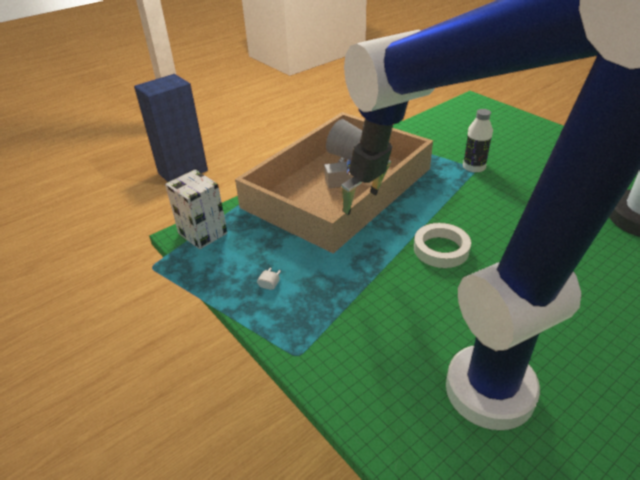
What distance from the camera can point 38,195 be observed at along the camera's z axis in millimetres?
2312

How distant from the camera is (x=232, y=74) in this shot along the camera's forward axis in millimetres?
3299

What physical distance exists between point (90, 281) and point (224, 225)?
103.9 cm

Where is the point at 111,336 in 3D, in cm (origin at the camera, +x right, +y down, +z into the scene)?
(-66.8, 30.9, 166.7)

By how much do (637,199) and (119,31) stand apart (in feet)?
13.251

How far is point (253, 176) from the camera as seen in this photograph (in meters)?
1.128

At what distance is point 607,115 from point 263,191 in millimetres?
732

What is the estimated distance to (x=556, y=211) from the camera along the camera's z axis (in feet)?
1.617

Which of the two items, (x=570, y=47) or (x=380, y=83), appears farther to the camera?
(x=380, y=83)

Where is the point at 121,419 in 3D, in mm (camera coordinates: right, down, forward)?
(-547, 495, 1436)

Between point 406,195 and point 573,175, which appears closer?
point 573,175

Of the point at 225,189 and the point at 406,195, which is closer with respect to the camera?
the point at 406,195

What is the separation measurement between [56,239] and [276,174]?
1.297 metres

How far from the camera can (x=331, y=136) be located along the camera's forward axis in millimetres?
1162

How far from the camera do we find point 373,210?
3.562 ft

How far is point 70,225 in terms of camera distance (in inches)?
83.95

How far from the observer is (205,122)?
9.185 feet

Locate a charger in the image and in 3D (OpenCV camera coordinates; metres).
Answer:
(268, 279), at (-0.093, 0.071, 0.936)
